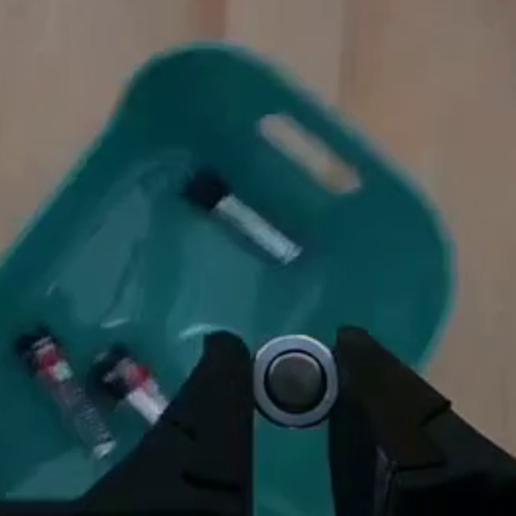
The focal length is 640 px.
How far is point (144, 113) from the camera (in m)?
0.178
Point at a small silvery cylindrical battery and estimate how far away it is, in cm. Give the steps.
Position in the image: (205, 192)
Opposite edges: (190, 179), (299, 253)
Span in pixels = √((299 − 190)² + (253 − 179)²) = 132 px
Actual span ≈ 4.4 cm
Depth = focal length × actual span ÷ span in pixels = 640 × 4.4 ÷ 132 = 21.3 cm
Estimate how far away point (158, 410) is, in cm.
19.6
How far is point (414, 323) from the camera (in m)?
0.173
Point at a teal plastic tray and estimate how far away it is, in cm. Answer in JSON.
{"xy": [127, 270], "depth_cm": 20.3}
